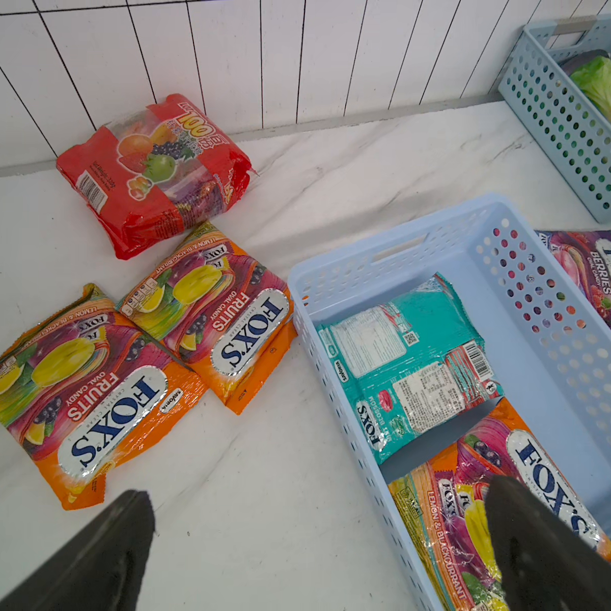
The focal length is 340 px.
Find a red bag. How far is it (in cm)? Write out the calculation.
Location: (158, 170)
Opposite edges: (96, 213), (220, 130)
Size in the image = sqrt((220 - 96)**2 + (213 - 130)**2) = 149 px
True size ~ 15.0 cm
Depth = focal length * true size / size in the image = 340 * 15.0 / 149 = 34.2 cm
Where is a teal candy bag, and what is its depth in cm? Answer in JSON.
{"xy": [406, 355], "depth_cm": 32.4}
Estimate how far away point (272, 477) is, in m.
0.308
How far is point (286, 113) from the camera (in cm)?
46.4
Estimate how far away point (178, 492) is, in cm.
29.5
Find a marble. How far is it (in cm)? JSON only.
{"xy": [270, 537], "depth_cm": 29.0}
